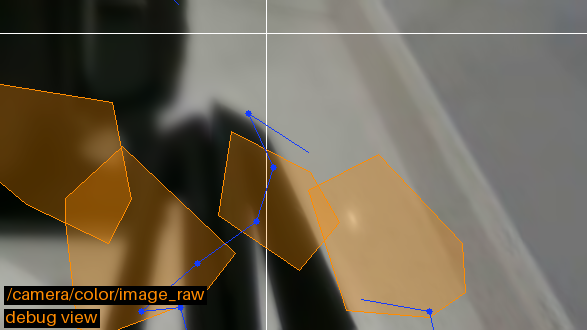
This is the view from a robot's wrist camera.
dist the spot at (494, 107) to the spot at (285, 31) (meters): 0.189
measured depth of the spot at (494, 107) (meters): 0.471
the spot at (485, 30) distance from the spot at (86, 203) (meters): 0.272
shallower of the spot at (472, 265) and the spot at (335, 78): spot at (472, 265)
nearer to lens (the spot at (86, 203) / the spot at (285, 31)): spot at (86, 203)
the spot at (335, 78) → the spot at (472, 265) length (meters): 0.185
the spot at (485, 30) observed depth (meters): 0.481
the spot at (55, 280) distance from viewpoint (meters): 0.374
